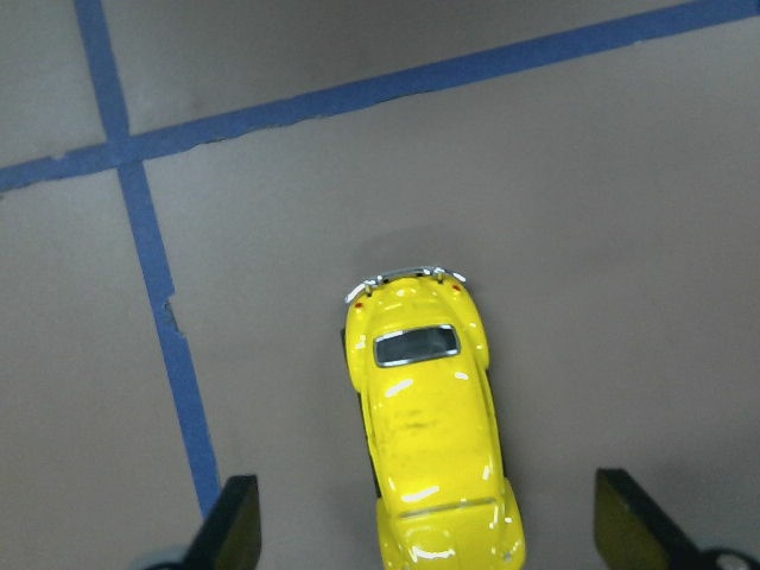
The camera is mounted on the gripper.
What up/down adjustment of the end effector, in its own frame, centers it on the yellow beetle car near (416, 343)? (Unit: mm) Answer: 39 up
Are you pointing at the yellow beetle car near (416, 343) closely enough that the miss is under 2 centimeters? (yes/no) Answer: no
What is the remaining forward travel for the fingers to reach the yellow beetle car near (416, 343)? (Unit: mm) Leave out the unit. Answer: 15
